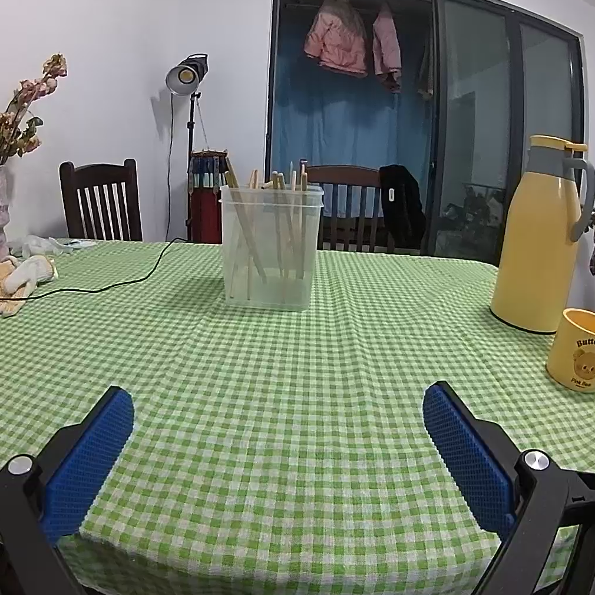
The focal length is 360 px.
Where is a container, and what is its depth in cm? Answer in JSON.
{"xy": [270, 229], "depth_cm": 50.5}
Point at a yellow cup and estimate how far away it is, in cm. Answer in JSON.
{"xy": [587, 340], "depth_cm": 30.3}
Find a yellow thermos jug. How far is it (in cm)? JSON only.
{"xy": [548, 221], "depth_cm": 43.0}
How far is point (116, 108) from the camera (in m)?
1.40
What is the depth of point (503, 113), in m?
1.94
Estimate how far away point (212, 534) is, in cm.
18.7
